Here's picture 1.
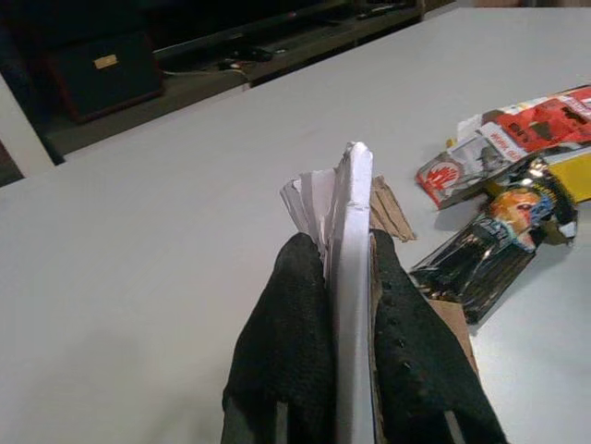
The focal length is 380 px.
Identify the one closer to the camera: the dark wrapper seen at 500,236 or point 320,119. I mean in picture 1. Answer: The dark wrapper seen at 500,236.
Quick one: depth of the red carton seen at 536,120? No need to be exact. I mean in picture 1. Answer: About 27cm.
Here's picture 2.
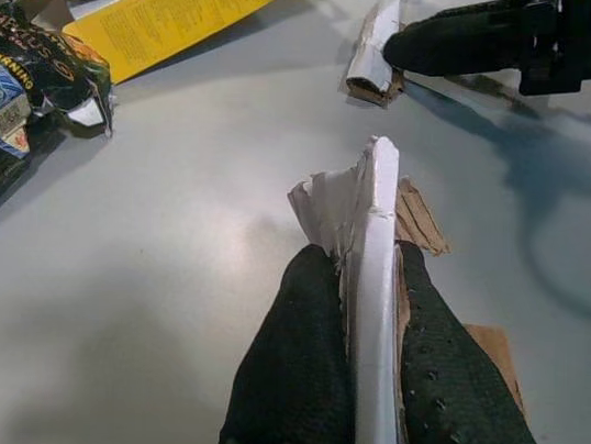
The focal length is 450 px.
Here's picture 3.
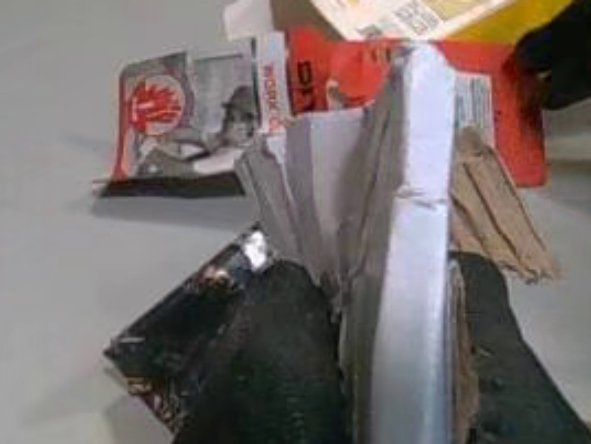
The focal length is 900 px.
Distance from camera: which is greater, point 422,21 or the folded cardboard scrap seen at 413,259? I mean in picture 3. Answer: Point 422,21.
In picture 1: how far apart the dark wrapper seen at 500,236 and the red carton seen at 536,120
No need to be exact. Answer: About 11cm.
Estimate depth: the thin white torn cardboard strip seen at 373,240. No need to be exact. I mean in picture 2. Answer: About 7cm.
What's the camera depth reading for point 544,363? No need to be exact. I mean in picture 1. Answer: About 18cm.
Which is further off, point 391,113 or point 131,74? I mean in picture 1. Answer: Point 131,74.
